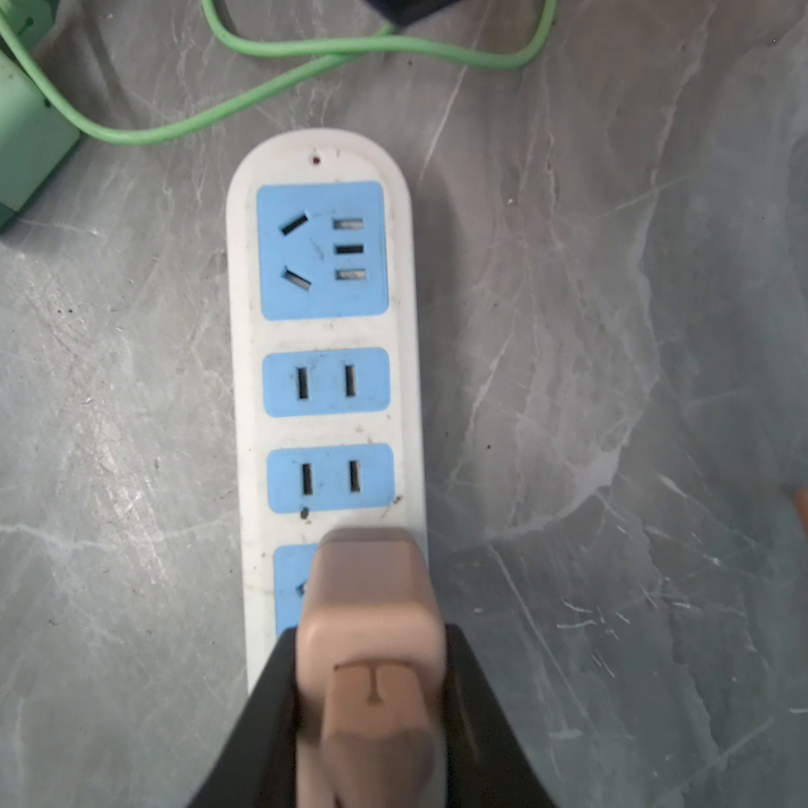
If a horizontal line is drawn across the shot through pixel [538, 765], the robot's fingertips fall above it.
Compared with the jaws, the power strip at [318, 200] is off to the left.
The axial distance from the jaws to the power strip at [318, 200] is 2.7 in.
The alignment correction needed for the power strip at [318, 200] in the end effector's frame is 0.6 in to the left and 3.0 in up.
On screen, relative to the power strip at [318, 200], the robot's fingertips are lower.
